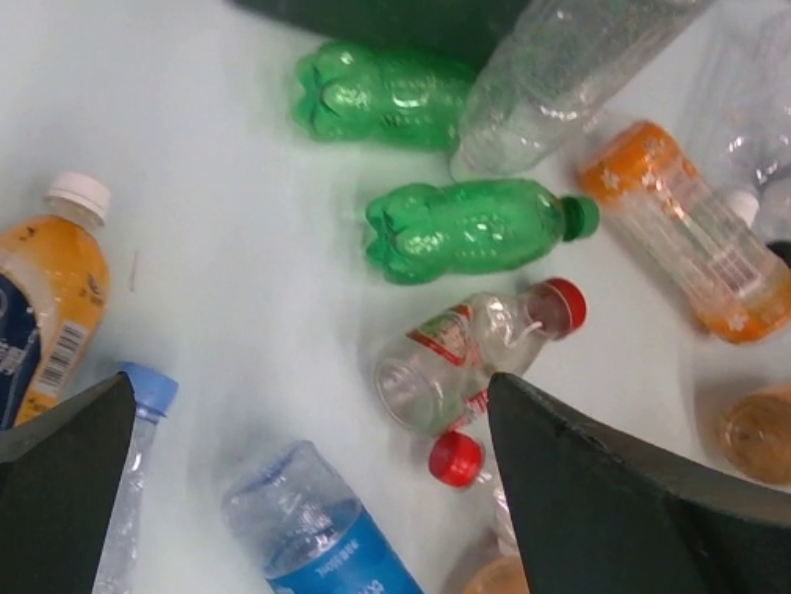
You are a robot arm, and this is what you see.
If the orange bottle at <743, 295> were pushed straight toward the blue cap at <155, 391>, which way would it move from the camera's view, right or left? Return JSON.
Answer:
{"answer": "left"}
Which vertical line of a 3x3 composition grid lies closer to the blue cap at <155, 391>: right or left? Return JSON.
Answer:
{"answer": "left"}
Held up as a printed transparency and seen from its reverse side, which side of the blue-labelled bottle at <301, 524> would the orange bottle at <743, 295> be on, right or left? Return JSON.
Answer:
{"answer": "left"}
